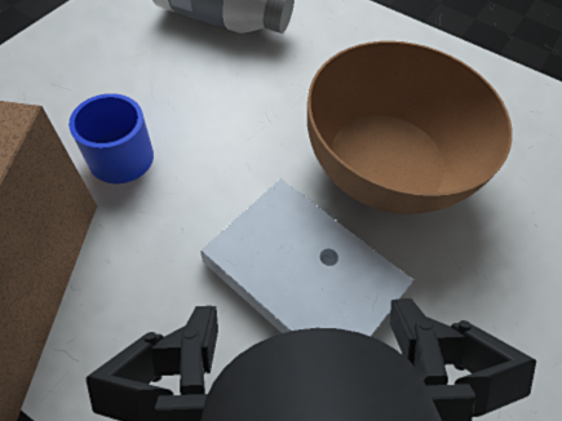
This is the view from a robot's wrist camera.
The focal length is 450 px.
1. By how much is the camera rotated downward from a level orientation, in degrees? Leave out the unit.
59
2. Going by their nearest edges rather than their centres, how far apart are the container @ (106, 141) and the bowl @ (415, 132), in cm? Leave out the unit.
9.2
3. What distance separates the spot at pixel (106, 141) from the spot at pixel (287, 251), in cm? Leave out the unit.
13.5
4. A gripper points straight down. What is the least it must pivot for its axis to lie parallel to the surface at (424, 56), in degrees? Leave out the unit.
4
